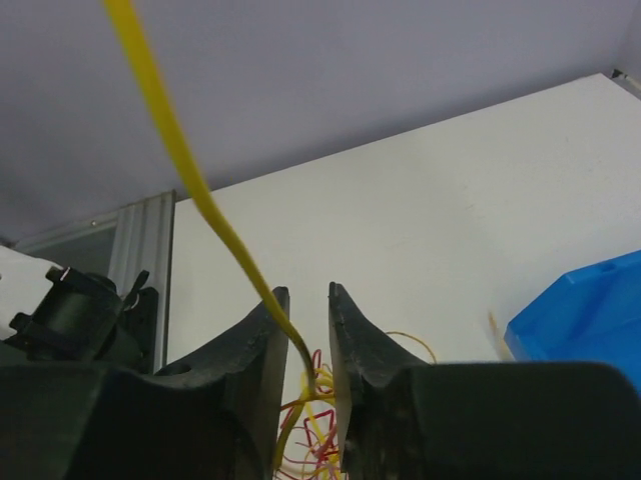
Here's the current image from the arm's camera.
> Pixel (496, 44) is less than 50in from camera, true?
yes
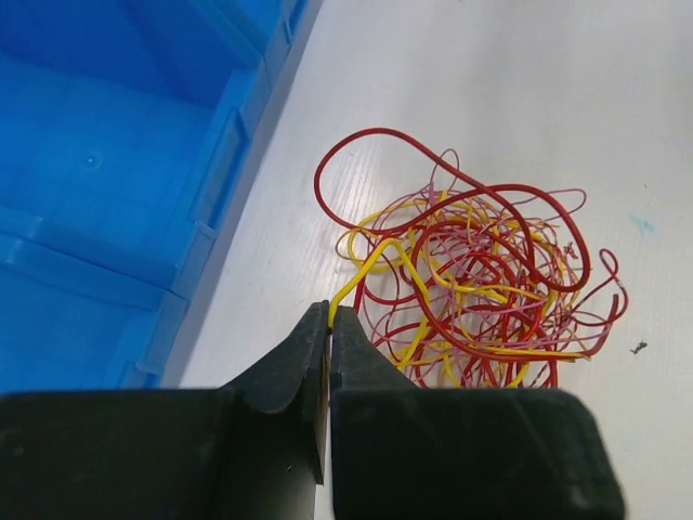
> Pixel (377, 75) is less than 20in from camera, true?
yes
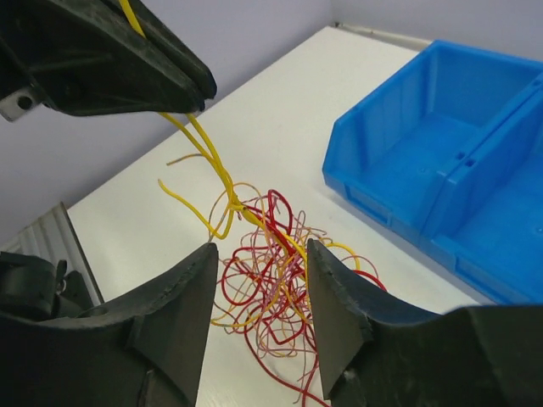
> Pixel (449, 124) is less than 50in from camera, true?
yes
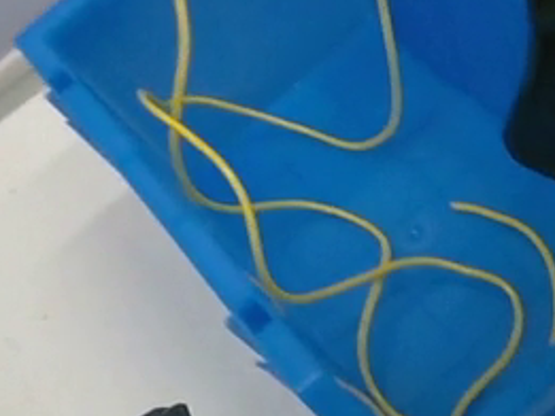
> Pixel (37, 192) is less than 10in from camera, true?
no
